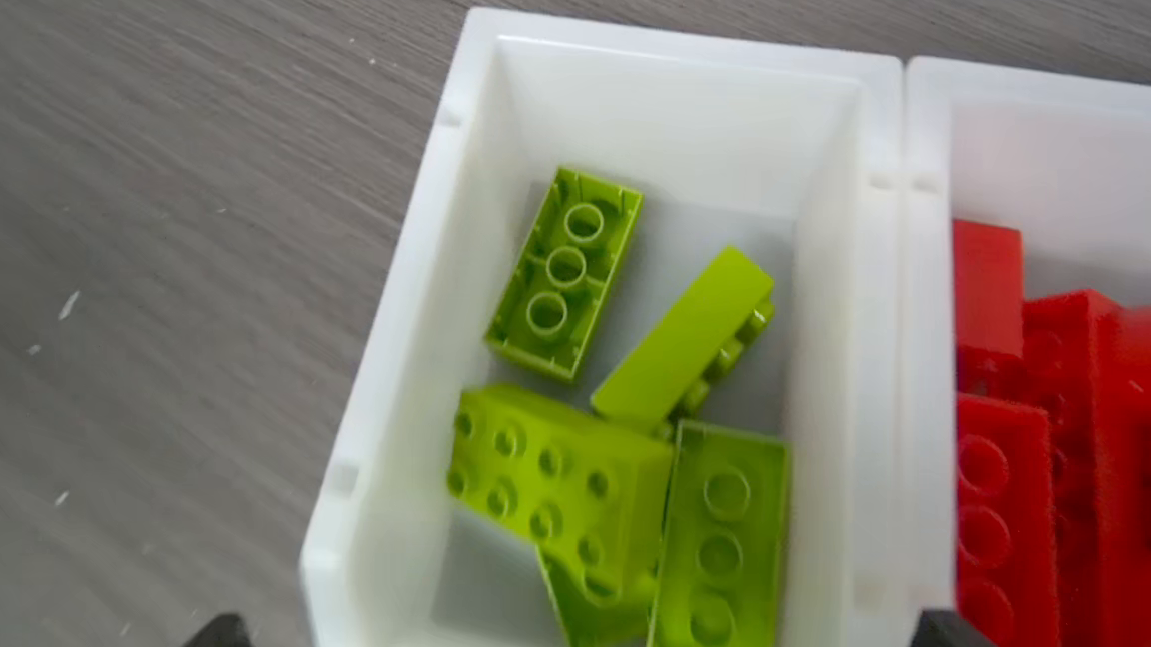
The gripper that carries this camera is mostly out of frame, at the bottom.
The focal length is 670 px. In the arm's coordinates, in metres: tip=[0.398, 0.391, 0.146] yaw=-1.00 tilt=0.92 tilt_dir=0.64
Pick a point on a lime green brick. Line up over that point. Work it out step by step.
Lime green brick: pixel (560, 279)
Spot straight below the gripper: (620, 626)
Error right in the picture ≈ -0.017 m
Error up in the picture ≈ 0.098 m
Picture right, in the arm's axes = (cos(yaw), sin(yaw)) = (cos(-1.00), sin(-1.00)) = (0.540, -0.841)
Picture up, in the arm's axes = (-sin(yaw), cos(yaw)) = (0.841, 0.540)
Move = error right × picture right + error up × picture up = -0.017 × (0.540, -0.841) + 0.098 × (0.841, 0.540) = (0.073, 0.067) m
New position = tip + move = (0.398, 0.391) + (0.073, 0.067) = (0.471, 0.458) m
Distance to move = √(0.073² + 0.067²) = 0.099 m
Lined up to begin with (within 0.02 m)? 0.099 ≥ 0.02, so no
